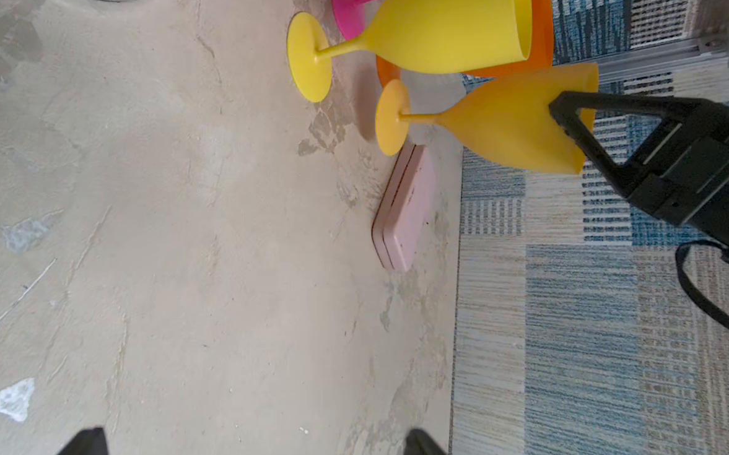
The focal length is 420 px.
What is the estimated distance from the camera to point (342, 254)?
432 millimetres

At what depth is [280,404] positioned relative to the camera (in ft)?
1.099

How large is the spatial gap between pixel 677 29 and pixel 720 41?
0.055m

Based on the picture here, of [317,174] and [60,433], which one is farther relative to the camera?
[317,174]

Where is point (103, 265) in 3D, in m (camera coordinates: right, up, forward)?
(-0.137, -0.019, 0.194)

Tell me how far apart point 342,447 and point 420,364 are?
0.796 ft

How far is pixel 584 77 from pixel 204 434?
0.371m

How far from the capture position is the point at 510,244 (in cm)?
87.0

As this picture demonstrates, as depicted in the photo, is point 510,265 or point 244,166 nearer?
point 244,166

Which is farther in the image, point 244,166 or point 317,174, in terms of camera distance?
point 317,174

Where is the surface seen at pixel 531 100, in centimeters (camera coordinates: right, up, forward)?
(12.9, 9.8, 38.4)

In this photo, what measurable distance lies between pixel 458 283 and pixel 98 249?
2.523 ft

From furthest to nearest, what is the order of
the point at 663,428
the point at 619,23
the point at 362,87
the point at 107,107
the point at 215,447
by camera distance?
the point at 619,23
the point at 663,428
the point at 362,87
the point at 215,447
the point at 107,107

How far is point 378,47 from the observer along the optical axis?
0.340 m

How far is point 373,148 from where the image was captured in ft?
1.657

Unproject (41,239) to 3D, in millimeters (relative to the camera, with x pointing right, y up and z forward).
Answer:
(-150, -6, 165)

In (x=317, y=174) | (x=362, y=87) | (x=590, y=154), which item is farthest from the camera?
(x=362, y=87)

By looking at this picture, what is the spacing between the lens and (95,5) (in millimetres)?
190

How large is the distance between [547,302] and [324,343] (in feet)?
1.793

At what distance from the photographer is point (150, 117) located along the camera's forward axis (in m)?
0.221

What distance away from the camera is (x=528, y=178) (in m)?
0.883

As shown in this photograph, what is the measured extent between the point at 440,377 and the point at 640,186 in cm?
48.4

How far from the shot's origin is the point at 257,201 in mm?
310
